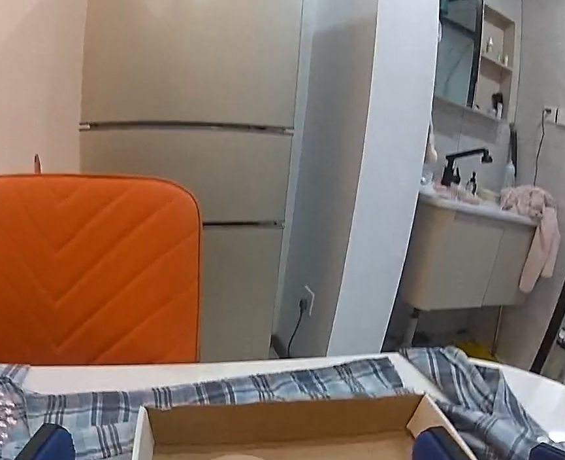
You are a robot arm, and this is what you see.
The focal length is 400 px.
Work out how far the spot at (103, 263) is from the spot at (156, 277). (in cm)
About 6.7 cm apart.
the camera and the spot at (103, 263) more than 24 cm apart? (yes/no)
Yes
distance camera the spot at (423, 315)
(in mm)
Maybe 1988 mm.
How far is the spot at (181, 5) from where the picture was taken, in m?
Around 0.825 m.
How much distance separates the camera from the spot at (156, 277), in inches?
It's 16.0 in away.
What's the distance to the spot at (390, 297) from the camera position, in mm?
It's about 1360 mm away.
